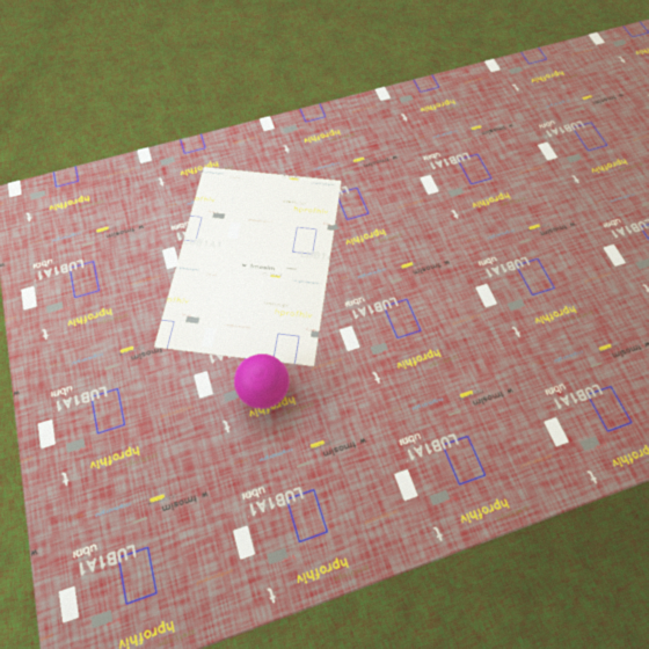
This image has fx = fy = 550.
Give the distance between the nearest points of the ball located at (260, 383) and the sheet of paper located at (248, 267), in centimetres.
2 centimeters
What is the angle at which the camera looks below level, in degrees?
66°
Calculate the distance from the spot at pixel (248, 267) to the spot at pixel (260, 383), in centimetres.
20 centimeters
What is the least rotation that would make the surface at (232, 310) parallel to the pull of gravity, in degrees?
90°
